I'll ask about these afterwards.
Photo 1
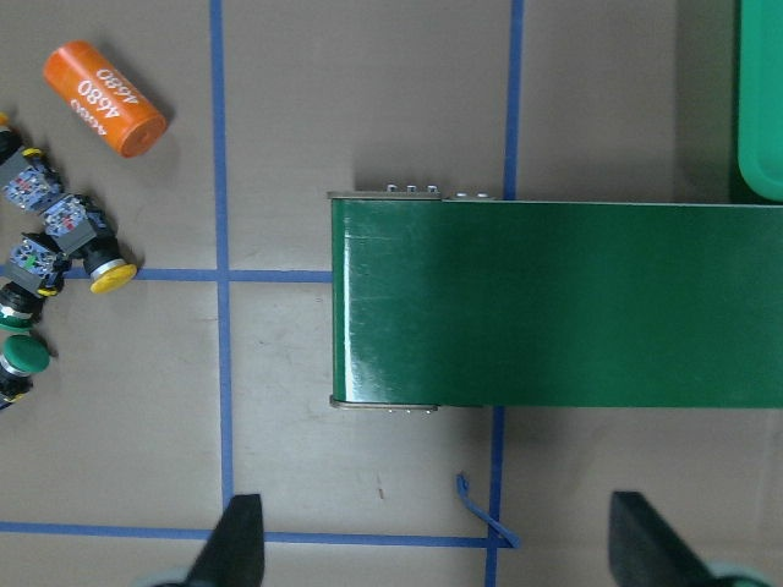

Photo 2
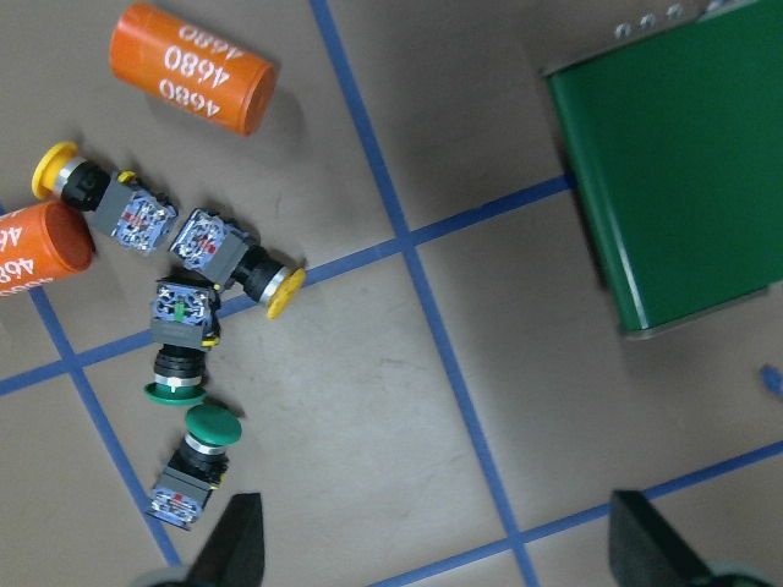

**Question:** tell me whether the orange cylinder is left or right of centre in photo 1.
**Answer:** left

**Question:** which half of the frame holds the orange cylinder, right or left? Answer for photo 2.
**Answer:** left

